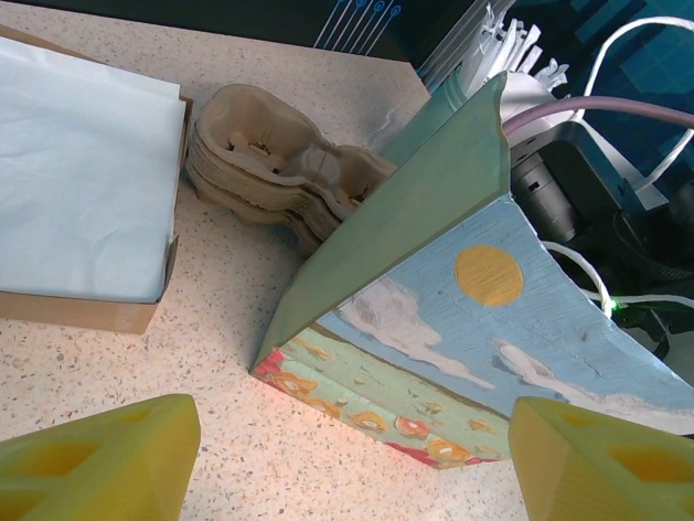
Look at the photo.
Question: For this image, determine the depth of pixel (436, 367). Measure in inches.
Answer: 10.1in

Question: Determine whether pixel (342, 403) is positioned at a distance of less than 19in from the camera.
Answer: Yes

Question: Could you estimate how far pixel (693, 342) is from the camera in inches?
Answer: 8.9in

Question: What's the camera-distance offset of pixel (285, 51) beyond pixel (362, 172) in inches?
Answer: 7.0in

